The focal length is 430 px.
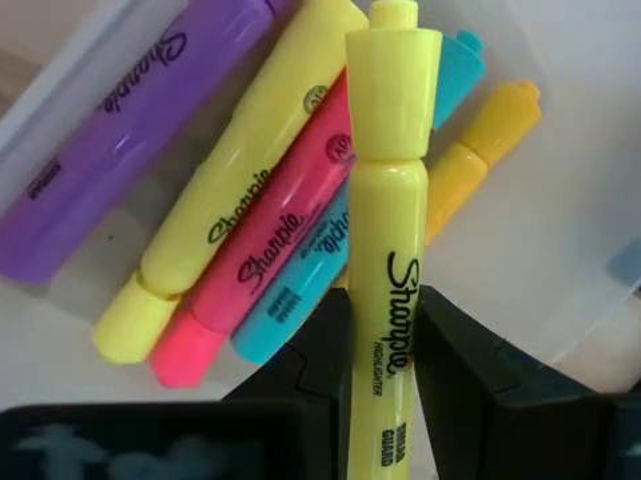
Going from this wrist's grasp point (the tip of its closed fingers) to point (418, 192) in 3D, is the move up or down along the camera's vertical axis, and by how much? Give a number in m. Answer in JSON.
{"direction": "up", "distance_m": 0.027}

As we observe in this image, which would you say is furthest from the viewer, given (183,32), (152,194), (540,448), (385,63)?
(152,194)

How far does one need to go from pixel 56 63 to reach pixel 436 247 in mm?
138

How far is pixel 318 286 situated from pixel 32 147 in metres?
0.09

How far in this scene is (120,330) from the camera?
0.426 feet

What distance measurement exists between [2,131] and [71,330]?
2.56 inches

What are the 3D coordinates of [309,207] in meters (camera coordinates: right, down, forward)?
(-0.003, -0.010, 0.129)

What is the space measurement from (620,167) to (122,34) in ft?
0.65

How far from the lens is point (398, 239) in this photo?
8.5cm

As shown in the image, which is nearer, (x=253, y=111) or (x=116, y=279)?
(x=253, y=111)

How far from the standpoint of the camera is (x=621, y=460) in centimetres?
3.6

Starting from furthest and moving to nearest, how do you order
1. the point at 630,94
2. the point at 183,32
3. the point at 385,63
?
the point at 630,94 → the point at 183,32 → the point at 385,63

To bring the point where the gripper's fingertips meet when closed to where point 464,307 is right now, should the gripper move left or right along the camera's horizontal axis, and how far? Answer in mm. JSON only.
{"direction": "right", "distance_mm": 48}

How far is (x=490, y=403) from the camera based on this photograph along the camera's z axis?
59 mm

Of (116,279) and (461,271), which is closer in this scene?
(116,279)

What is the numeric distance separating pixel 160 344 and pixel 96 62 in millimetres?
84

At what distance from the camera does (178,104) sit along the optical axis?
110 millimetres

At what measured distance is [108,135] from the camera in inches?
4.30

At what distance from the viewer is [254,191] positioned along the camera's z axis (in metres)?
0.12

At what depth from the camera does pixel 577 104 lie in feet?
0.53

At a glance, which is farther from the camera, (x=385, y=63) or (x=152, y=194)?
(x=152, y=194)

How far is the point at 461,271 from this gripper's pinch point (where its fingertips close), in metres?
0.09

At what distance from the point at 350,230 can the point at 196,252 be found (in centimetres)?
5.6

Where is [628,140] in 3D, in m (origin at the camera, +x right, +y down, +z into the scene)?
(0.133, -0.043, 0.178)

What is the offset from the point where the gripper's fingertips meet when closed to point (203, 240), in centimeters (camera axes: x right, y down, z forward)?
(-5.0, -1.8, 1.7)

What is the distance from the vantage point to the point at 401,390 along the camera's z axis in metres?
0.09

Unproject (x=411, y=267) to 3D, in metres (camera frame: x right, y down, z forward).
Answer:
(0.019, 0.006, 0.088)
